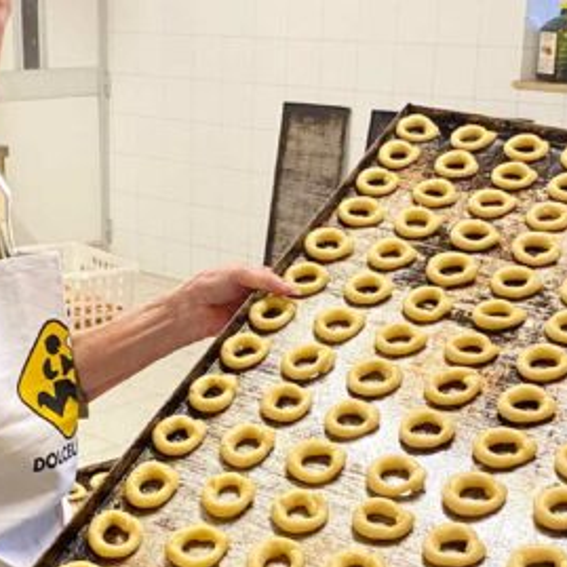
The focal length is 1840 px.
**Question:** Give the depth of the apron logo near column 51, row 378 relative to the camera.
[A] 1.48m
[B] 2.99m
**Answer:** [A]

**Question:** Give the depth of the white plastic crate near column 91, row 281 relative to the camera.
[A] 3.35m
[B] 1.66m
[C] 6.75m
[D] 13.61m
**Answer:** [A]

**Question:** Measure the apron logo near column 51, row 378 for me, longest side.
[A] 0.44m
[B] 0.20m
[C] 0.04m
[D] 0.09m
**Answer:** [D]

